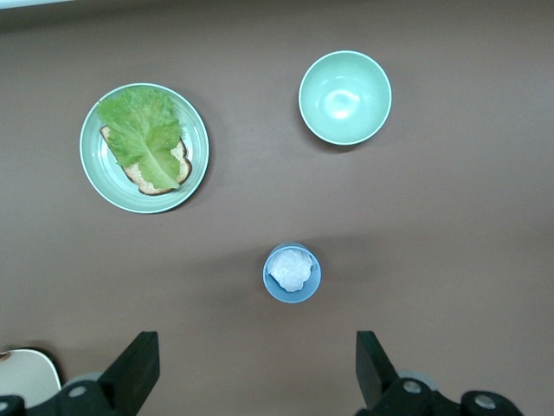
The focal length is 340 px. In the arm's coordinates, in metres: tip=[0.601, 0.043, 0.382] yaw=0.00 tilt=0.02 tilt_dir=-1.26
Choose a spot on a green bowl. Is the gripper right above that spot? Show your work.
Green bowl: pixel (344, 95)
Going straight down, the gripper lands at: (272, 224)
Error right in the image ≈ 0.119 m
Error up in the image ≈ 0.203 m
Image right, in the arm's axes = (cos(yaw), sin(yaw)) = (cos(0.00), sin(0.00)) = (1.000, 0.000)
Image up, in the arm's axes = (-sin(yaw), cos(yaw)) = (0.000, 1.000)
Move = error right × image right + error up × image up = 0.119 × (1.000, 0.000) + 0.203 × (0.000, 1.000) = (0.119, 0.203) m
Target = tip + move = (0.601, 0.043) + (0.119, 0.203) = (0.720, 0.246) m
Distance to move = √(0.119² + 0.203²) = 0.235 m
Lined up (within 0.02 m)? 0.235 ≥ 0.02, so no
